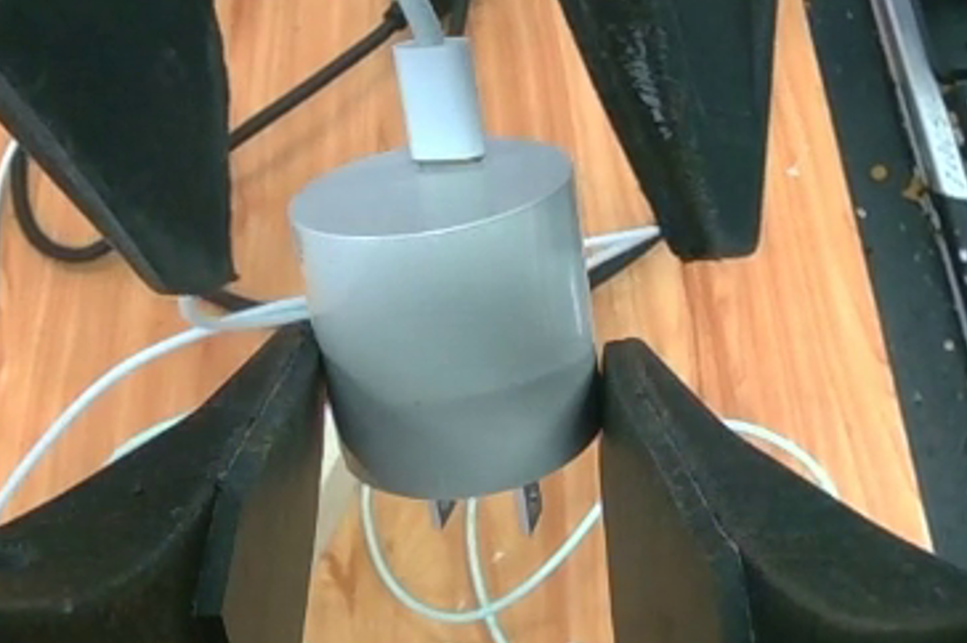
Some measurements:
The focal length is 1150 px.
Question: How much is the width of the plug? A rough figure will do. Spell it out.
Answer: Three centimetres.

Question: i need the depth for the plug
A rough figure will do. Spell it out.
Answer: Twelve centimetres.

